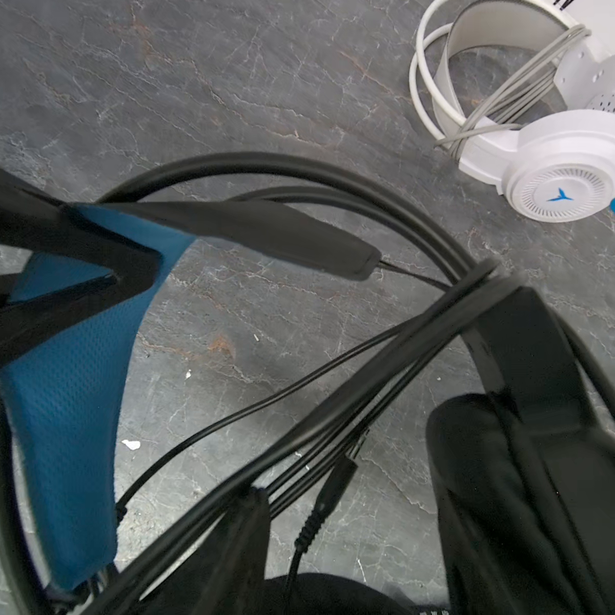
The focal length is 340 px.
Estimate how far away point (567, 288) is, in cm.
32.2
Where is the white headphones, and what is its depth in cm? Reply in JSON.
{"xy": [564, 163], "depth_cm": 24.5}
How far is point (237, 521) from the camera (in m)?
0.077
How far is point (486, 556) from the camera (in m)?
0.066
